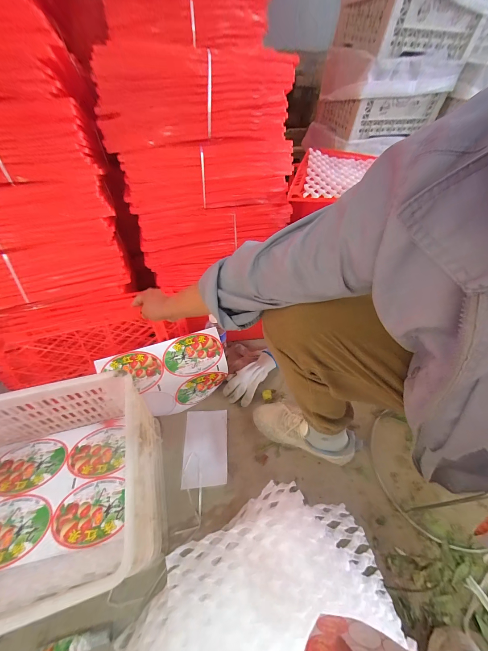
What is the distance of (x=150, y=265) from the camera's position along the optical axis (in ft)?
2.364

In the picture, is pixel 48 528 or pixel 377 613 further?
pixel 48 528

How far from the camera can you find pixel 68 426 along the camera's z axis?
63.7cm

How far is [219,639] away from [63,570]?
31.1 cm

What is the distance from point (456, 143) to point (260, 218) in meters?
0.603

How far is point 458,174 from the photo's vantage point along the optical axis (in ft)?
0.466

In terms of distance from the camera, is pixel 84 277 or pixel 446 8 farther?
pixel 446 8

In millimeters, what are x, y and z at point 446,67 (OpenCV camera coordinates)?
(785, -999, 972)

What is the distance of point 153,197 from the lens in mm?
631

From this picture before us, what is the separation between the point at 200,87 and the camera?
21.19 inches

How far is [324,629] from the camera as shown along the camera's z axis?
12.78 inches

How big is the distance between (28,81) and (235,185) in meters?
0.428

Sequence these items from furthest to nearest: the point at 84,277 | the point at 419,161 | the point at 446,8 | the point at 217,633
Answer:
the point at 446,8 → the point at 84,277 → the point at 217,633 → the point at 419,161

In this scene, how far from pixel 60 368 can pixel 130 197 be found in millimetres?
483

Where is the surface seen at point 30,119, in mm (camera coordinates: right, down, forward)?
(-413, -398, 486)

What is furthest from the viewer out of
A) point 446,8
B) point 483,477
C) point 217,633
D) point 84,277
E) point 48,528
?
point 446,8

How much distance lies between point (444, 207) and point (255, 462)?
70.2 cm

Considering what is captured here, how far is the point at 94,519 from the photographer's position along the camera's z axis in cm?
51.7

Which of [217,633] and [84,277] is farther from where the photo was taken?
[84,277]

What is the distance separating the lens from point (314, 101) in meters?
1.908

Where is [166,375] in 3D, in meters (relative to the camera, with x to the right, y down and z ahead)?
(-0.214, 0.139, 0.693)

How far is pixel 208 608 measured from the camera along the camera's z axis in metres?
0.417

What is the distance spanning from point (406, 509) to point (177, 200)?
0.973m
